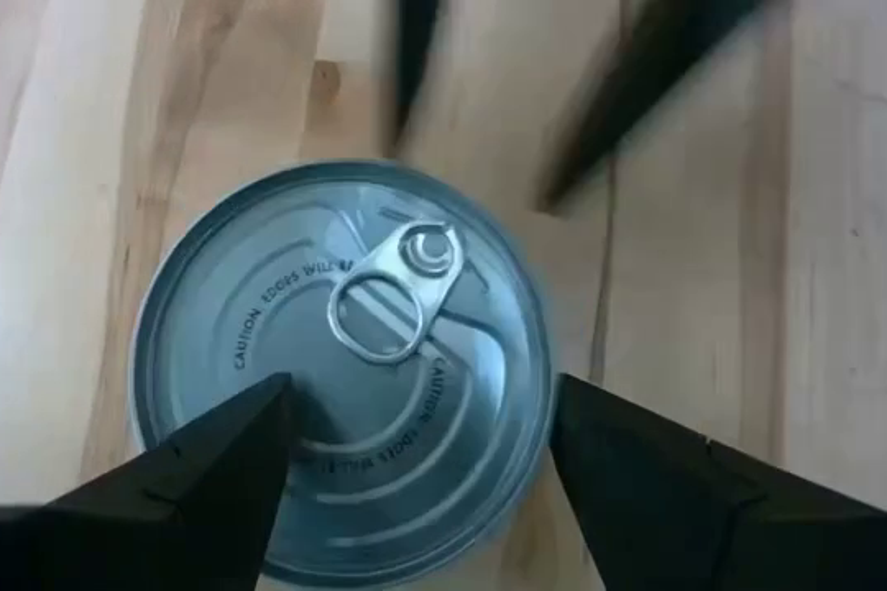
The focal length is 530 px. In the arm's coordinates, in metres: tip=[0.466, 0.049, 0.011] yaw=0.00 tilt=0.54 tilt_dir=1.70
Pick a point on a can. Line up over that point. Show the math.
Can: at (344, 370)
Spot straight below the gripper: (423, 393)
Gap right in the picture ≈ -0.015 m
Gap up in the picture ≈ 0.005 m
Picture right, in the arm's axes = (cos(yaw), sin(yaw)) = (cos(0.00), sin(0.00)) = (1.000, 0.000)
Picture up, in the arm's axes = (-sin(yaw), cos(yaw)) = (0.000, 1.000)
Move = gap right · picture right + gap up · picture up = -0.015 · (1.000, 0.000) + 0.005 · (0.000, 1.000) = (-0.015, 0.005) m
Goal = tip + move = (0.466, 0.049) + (-0.015, 0.005) = (0.451, 0.054) m
Length of the move = √((-0.015)² + 0.005²) = 0.016 m
Lined up to begin with (within 0.02 m)? 0.016 < 0.02, so yes
